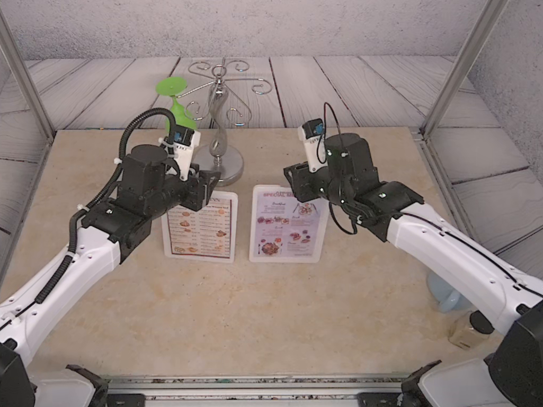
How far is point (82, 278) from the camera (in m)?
0.504
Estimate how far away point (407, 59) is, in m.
1.090
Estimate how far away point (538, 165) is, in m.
0.857
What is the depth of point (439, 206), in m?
1.066
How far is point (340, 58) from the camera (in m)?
1.089
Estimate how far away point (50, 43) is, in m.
1.045
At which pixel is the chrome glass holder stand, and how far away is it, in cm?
(223, 160), 113.5 cm
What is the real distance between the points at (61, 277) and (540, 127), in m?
0.969
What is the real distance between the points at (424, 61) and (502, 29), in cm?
18.6
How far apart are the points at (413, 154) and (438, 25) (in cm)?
37.1
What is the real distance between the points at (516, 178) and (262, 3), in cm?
71.6
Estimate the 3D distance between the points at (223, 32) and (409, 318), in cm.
80.1
